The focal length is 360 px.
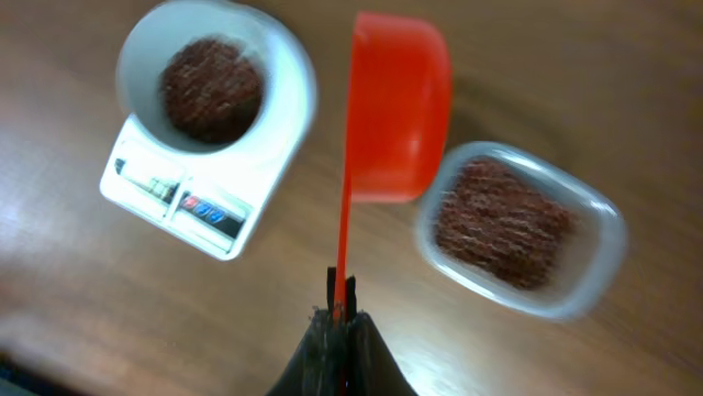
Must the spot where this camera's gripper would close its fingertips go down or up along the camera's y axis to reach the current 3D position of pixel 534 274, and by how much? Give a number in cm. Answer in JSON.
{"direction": "down", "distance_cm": 3.8}

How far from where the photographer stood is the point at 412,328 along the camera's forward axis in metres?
0.38

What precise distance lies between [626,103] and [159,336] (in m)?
0.55

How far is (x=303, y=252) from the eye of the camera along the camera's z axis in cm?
37.6

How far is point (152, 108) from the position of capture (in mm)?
301

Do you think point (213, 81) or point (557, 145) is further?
point (557, 145)

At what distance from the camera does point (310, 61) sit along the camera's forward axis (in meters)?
0.36

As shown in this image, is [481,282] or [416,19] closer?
[481,282]

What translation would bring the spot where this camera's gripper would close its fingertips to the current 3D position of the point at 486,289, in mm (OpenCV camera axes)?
(117, 44, 207)

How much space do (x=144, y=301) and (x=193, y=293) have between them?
0.06m

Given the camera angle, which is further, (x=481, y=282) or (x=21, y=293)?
(x=21, y=293)

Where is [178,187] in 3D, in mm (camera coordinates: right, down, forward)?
(-169, -10, 352)

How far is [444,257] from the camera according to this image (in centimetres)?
30.2

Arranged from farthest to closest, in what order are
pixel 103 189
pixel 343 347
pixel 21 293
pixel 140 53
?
1. pixel 21 293
2. pixel 103 189
3. pixel 140 53
4. pixel 343 347

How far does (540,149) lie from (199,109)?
0.34m

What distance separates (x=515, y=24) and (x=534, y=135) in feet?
0.38

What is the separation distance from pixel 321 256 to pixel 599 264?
25.3 centimetres

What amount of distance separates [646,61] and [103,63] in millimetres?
559

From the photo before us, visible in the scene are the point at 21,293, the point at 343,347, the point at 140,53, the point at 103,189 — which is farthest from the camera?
the point at 21,293

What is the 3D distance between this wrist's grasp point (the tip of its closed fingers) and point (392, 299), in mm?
297

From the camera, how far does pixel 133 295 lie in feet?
1.25

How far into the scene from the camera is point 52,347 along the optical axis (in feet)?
1.26

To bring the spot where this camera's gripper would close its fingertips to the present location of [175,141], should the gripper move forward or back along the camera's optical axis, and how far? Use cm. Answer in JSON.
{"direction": "forward", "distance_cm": 20.4}

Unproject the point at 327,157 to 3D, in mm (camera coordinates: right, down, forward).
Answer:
(-21, -41, 370)

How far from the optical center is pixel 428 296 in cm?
37.8

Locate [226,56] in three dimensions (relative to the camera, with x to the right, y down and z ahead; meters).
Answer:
(-0.109, -0.126, 0.317)

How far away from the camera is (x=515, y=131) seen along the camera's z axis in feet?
1.21
